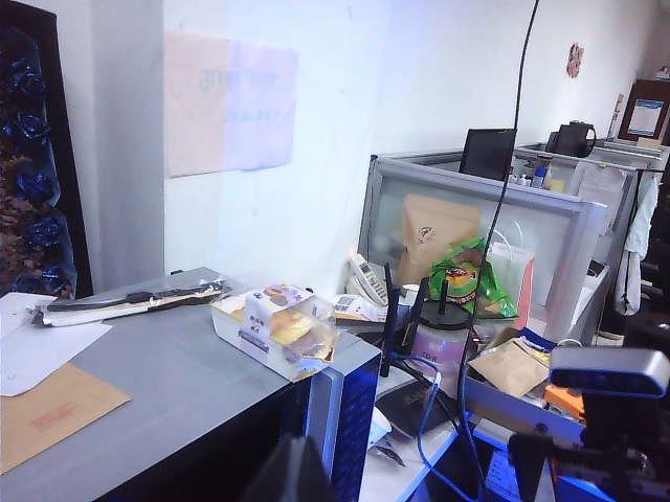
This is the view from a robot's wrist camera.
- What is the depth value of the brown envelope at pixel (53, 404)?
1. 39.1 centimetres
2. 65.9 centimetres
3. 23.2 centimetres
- 1.
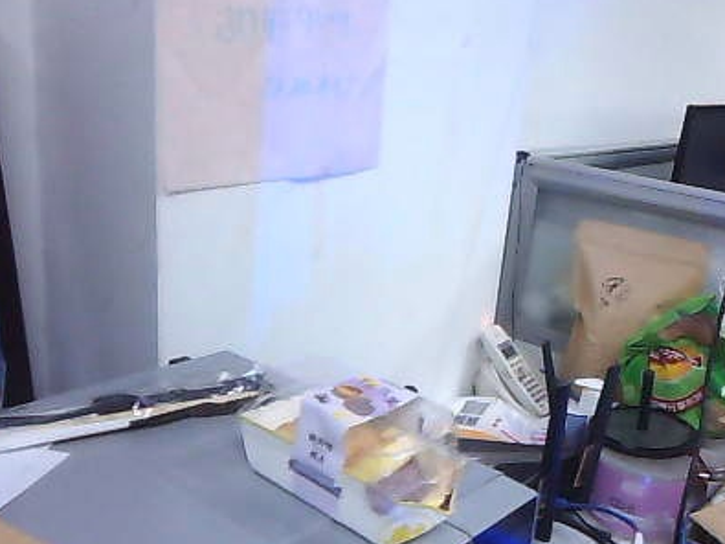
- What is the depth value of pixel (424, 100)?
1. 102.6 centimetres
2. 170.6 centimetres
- 1.
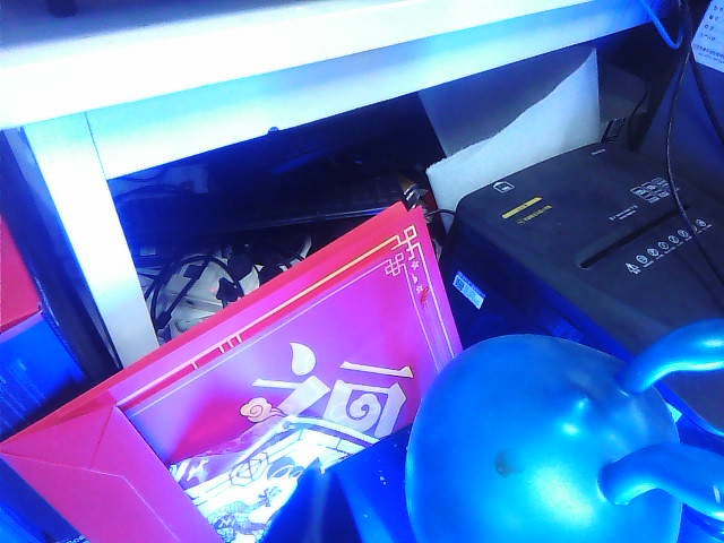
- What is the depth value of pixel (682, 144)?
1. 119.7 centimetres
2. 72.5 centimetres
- 2.
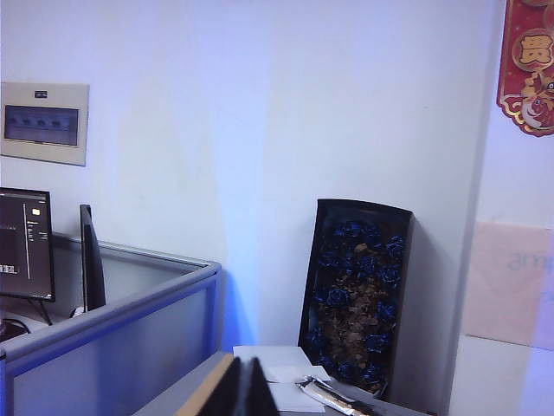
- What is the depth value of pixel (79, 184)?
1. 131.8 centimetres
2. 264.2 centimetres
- 1.
